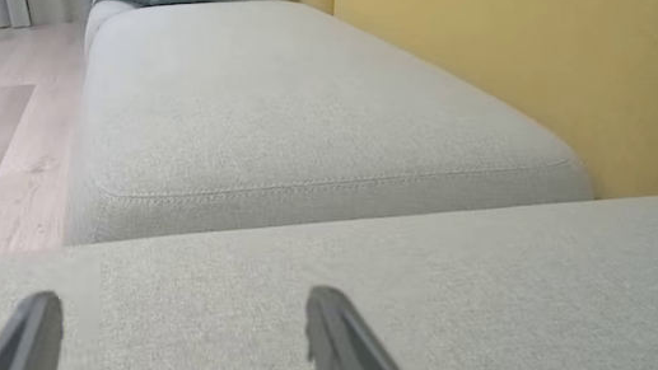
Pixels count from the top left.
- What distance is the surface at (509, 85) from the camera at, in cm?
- 93.5 centimetres.
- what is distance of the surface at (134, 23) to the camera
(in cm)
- 129.5 centimetres.
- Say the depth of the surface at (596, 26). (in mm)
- 791 millimetres.
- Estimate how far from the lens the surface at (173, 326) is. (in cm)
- 32.5 centimetres.
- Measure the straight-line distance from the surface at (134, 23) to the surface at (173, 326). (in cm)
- 110.5 centimetres.
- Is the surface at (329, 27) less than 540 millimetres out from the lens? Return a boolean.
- False
